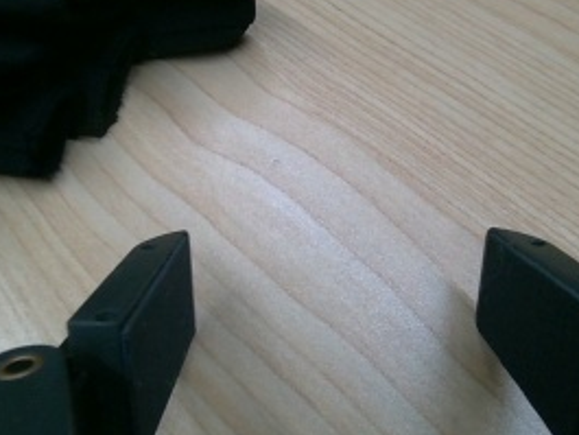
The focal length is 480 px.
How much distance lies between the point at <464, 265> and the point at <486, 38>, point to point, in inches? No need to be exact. About 3 inches
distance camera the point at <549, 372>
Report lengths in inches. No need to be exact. About 3 inches
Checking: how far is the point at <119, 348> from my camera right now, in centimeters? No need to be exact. About 6 centimeters
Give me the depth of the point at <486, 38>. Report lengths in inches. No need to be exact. About 6 inches
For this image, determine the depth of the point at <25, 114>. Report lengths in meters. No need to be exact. About 0.12 meters
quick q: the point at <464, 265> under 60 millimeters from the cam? No
